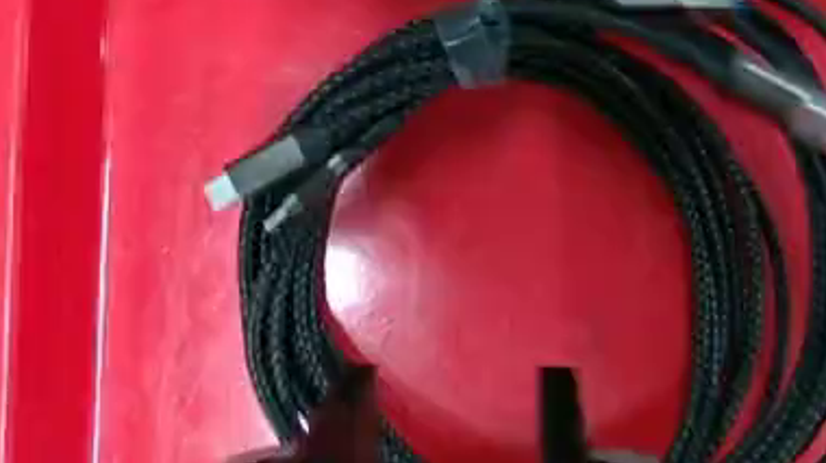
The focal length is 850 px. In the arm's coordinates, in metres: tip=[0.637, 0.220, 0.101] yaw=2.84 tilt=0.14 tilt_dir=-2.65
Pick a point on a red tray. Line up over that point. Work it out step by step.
Red tray: at (44, 146)
Where the gripper would land: (449, 294)
Gap right in the picture ≈ -0.110 m
Gap up in the picture ≈ 0.046 m
Picture right, in the arm's axes = (cos(yaw), sin(yaw)) = (cos(2.84), sin(2.84)) = (-0.955, 0.297)
Picture up, in the arm's axes = (-sin(yaw), cos(yaw)) = (-0.297, -0.955)
Move = gap right · picture right + gap up · picture up = -0.110 · (-0.955, 0.297) + 0.046 · (-0.297, -0.955) = (0.091, -0.077) m
New position = tip + move = (0.637, 0.220) + (0.091, -0.077) = (0.728, 0.143) m
Distance to move = √(0.091² + (-0.077)²) = 0.119 m
Already lined up (within 0.02 m)? 0.119 ≥ 0.02, so no
